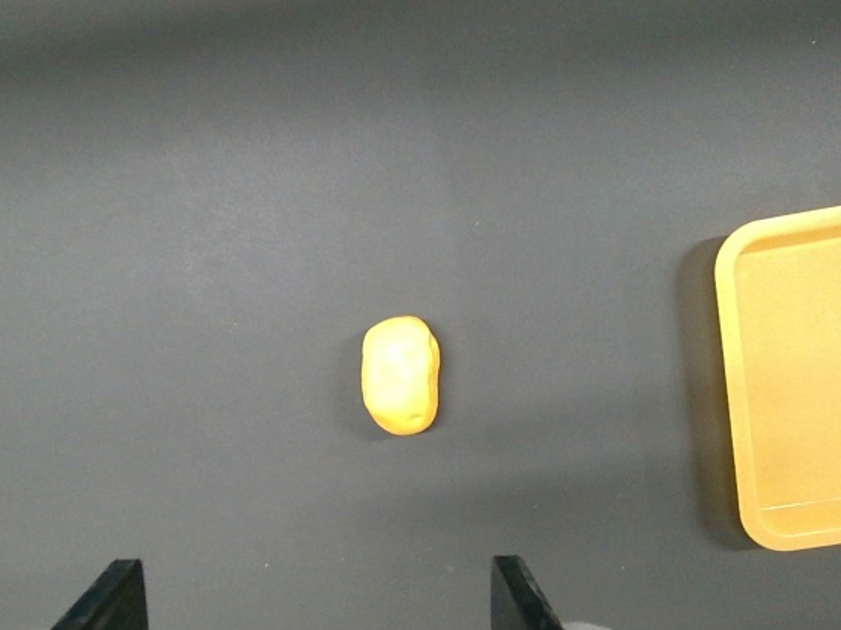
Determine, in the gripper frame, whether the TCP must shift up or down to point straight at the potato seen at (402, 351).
Go up.
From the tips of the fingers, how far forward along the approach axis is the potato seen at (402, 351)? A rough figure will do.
Around 29 centimetres forward.
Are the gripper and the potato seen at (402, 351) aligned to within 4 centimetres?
no
